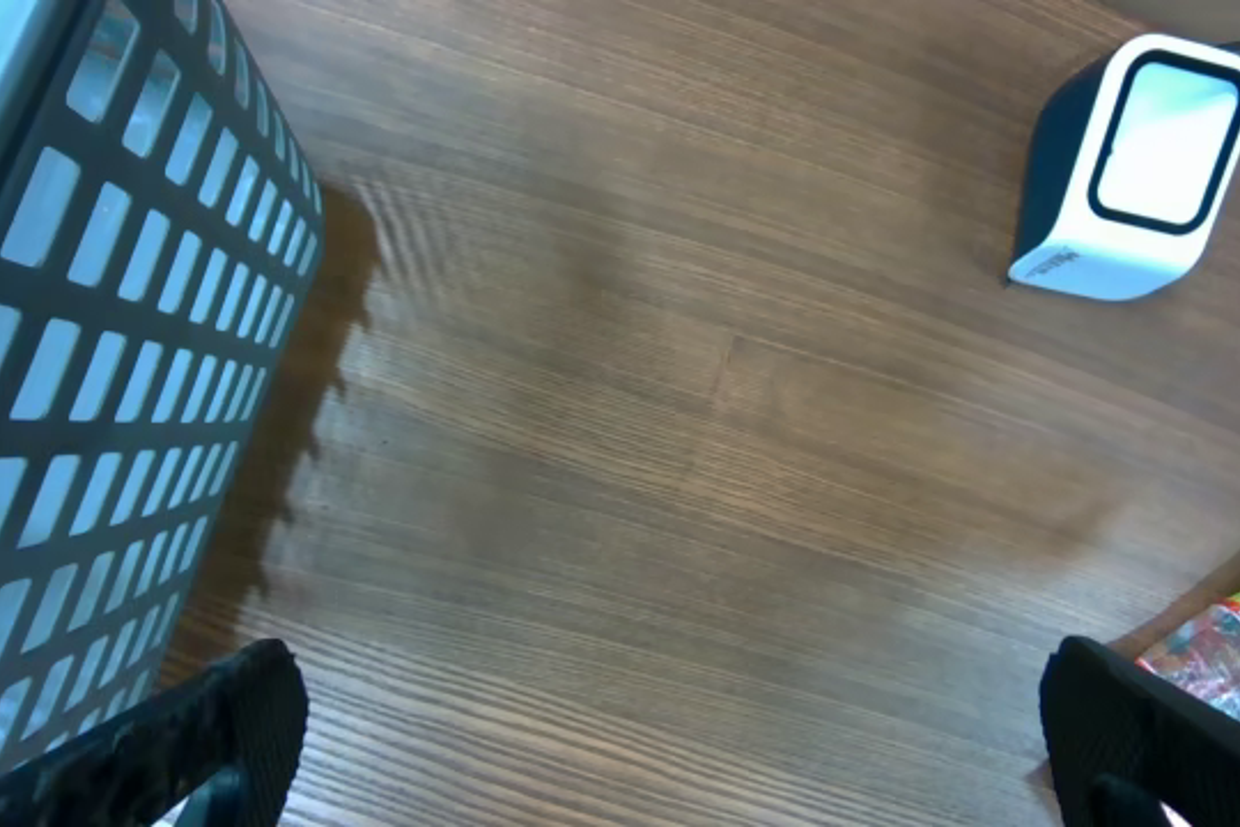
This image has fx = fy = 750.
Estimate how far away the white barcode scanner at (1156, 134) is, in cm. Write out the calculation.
Actual span ≈ 9.8 cm
Edges: (1074, 77), (1227, 183)
Apparent span = √((1227 - 1074)² + (183 - 77)²) = 186 px
Depth = focal length × actual span / apparent span = 750 × 9.8 / 186 = 39.5 cm
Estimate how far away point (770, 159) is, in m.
0.433
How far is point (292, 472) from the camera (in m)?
0.385
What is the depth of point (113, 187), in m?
0.189
